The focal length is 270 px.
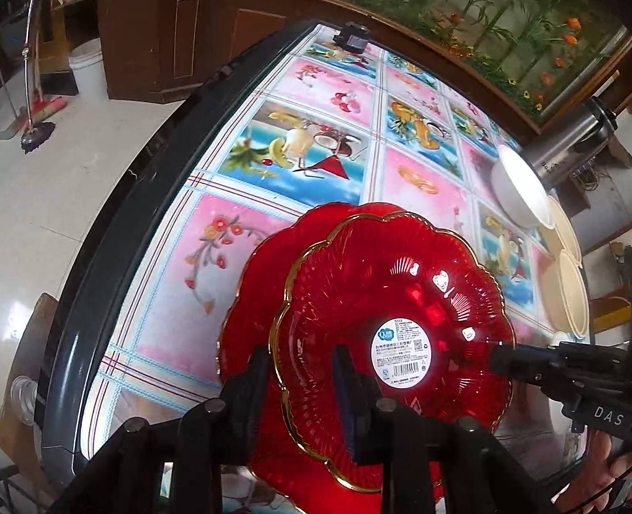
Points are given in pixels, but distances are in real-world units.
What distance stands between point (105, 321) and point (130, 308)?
0.066ft

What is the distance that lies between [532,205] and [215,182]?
469 millimetres

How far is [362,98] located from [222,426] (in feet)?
1.258

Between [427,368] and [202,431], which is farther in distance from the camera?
[427,368]

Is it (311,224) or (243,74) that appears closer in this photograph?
(311,224)

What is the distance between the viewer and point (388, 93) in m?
0.361

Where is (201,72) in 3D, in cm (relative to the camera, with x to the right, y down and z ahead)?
(-58.8, -100.9, 113.1)

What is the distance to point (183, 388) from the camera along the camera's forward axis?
0.133 metres

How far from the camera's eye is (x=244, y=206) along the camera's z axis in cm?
19.8

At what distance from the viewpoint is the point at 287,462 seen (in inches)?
3.65

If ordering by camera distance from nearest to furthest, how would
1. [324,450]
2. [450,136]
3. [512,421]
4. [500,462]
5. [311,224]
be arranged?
[500,462] < [324,450] < [311,224] < [512,421] < [450,136]

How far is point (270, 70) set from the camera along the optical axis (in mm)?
294

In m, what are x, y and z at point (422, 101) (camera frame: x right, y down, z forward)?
(0.186, -0.273, 0.397)

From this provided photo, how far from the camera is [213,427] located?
0.208ft

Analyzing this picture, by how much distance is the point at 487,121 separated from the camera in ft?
1.669

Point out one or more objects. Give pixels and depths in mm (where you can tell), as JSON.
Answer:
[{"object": "steel kettle", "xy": [571, 132]}, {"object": "small red gold-rimmed plate", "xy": [393, 310], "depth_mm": 167}, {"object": "white bowl", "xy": [519, 190]}, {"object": "larger red plate", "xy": [254, 293], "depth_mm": 128}]

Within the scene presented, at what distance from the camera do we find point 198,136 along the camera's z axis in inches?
8.36

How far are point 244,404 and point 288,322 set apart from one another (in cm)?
5.4
